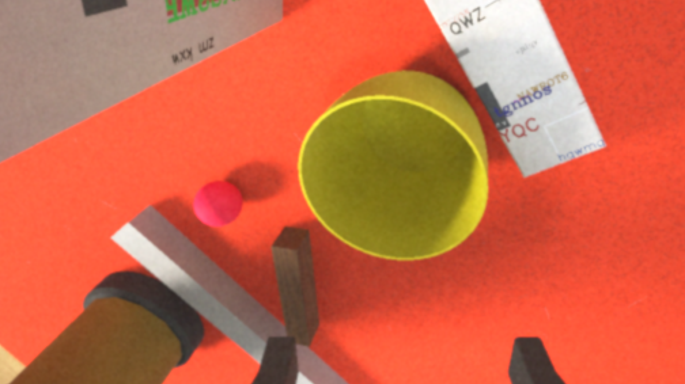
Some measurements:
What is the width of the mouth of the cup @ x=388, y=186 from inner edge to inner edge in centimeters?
6.7
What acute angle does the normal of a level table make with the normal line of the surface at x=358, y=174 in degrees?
75
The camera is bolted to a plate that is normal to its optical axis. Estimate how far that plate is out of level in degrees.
39
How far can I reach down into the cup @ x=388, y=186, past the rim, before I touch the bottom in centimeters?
5.2
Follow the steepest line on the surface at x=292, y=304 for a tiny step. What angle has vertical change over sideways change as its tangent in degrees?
0
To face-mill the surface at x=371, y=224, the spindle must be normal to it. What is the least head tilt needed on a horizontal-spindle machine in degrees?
3
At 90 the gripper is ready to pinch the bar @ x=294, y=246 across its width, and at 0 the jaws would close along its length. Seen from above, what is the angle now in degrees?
89
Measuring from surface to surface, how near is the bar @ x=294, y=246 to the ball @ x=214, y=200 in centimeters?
2.5
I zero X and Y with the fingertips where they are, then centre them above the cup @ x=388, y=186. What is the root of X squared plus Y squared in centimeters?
3.2
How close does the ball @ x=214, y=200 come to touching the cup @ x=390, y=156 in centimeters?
7.6
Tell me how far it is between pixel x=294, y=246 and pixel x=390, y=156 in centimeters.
7.9
